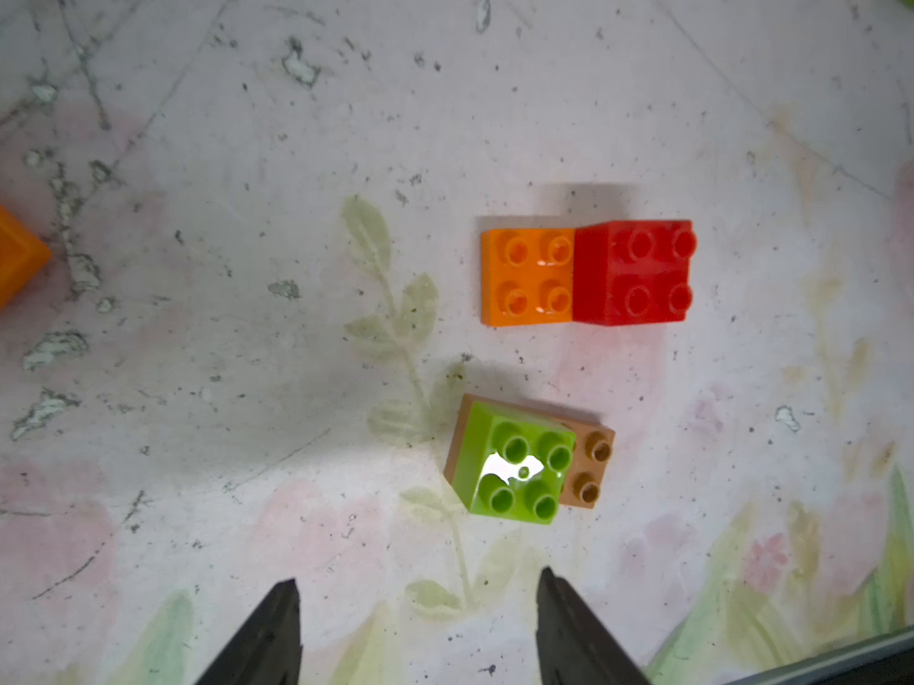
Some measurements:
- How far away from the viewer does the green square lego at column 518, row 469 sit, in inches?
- Roughly 5.4 in from the viewpoint.
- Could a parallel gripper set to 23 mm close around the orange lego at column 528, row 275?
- Nope
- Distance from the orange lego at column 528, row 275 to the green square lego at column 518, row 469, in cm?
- roughly 6.3 cm
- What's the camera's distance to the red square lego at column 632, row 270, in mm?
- About 138 mm from the camera.
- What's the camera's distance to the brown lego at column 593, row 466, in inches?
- That's 6.6 in.
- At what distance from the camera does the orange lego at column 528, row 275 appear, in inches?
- It's about 5.9 in away.
